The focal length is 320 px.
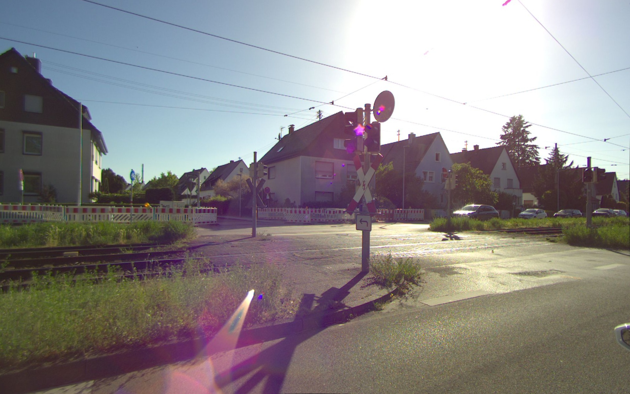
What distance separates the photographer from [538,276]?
639 centimetres

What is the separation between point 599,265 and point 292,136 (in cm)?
3637

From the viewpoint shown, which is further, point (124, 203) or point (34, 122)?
point (34, 122)

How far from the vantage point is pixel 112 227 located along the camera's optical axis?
36.2 ft

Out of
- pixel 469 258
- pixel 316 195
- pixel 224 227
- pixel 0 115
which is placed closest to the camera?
pixel 469 258

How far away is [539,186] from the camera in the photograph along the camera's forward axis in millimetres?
53141

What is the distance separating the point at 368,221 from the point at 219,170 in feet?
199

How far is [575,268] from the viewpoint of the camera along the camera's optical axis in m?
7.31

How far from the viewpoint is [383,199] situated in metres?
35.3

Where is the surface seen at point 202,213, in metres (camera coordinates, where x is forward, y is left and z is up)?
(20.01, 7.11, -0.83)

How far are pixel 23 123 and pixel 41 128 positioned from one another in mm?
1011

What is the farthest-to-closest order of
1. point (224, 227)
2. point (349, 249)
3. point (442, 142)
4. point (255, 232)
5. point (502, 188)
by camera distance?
point (502, 188) → point (442, 142) → point (224, 227) → point (255, 232) → point (349, 249)

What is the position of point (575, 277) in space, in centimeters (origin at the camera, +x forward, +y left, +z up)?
(651, -519, -151)

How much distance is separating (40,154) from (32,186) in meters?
2.28

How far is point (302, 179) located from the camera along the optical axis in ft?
111

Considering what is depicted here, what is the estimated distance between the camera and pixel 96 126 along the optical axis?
24551 mm

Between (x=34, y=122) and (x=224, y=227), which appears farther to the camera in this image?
(x=34, y=122)

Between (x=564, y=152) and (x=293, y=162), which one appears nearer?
(x=293, y=162)

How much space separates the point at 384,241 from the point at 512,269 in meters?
4.60

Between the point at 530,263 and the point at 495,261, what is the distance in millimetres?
774

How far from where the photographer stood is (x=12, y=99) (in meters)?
22.3

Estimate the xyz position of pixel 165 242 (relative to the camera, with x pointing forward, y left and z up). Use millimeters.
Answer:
(10992, 5167, -1392)

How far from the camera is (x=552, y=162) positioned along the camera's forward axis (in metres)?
53.5
